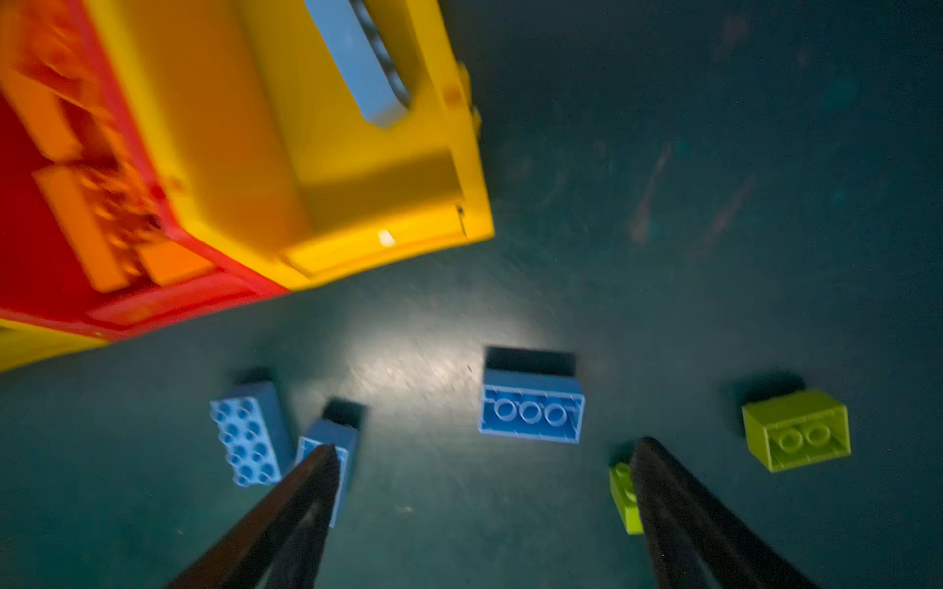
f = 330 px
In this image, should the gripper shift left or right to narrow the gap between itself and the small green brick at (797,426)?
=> right
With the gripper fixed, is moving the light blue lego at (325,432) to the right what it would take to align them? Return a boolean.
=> true
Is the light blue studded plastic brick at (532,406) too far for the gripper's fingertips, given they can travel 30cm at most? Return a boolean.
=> false
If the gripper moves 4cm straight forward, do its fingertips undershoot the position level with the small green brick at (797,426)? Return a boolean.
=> true
